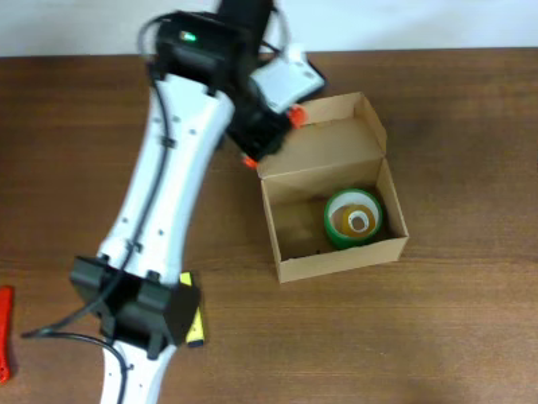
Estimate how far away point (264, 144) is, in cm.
70.0
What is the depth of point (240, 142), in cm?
70.8
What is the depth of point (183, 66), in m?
0.536
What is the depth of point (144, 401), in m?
0.635
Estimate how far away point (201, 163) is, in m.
0.556
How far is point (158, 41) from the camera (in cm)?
55.6
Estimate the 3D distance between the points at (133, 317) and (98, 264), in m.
0.079
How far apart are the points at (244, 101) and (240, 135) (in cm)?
7.9
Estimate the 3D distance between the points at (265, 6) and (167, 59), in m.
0.143
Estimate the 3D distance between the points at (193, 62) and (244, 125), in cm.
15.1
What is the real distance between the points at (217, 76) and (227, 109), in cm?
3.4
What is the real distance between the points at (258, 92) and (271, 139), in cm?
6.1
